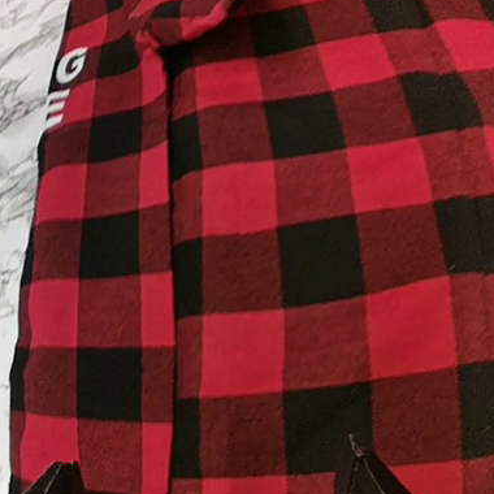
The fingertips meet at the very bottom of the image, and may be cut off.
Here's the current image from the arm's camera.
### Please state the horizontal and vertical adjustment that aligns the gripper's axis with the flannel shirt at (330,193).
right by 68 mm, up by 22 mm

